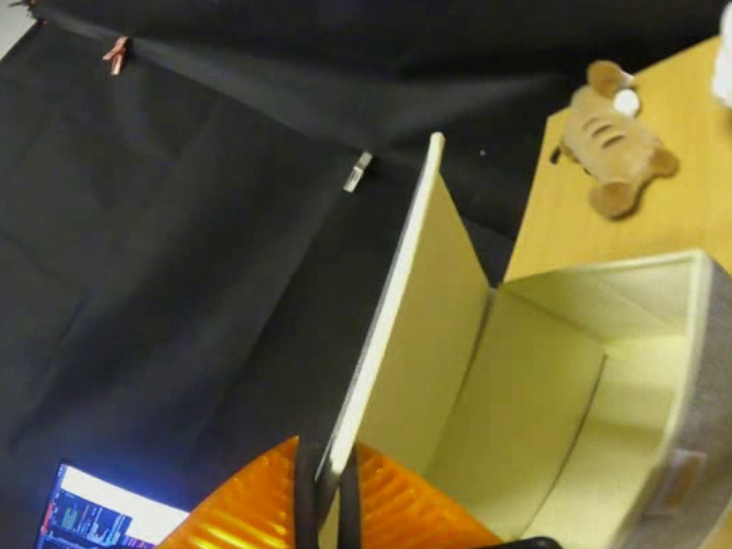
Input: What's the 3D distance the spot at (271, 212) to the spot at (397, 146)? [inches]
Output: 13.6 in
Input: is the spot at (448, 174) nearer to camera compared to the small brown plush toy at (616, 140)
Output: no
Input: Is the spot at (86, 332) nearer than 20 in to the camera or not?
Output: no
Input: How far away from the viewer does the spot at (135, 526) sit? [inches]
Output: 27.9 in
